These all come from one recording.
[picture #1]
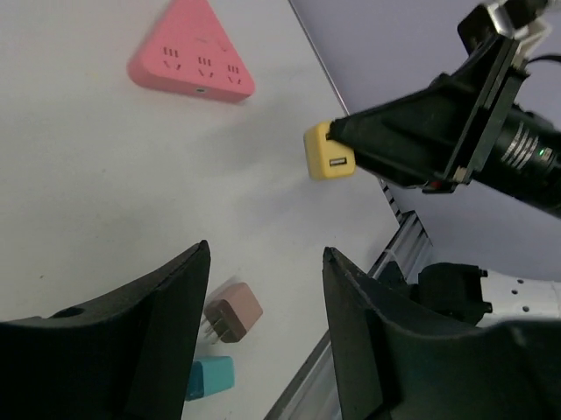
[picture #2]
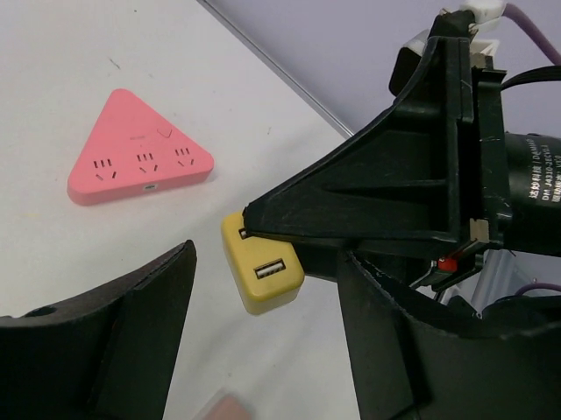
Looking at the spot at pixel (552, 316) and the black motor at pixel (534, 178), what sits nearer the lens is the black motor at pixel (534, 178).
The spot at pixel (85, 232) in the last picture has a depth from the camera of 327 mm.
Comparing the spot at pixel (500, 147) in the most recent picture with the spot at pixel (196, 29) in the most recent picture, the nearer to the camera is the spot at pixel (500, 147) in the most recent picture.
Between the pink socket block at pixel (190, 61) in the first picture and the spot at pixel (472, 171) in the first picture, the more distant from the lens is the pink socket block at pixel (190, 61) in the first picture.
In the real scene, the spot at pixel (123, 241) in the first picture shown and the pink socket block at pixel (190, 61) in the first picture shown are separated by 203 mm, point to point.
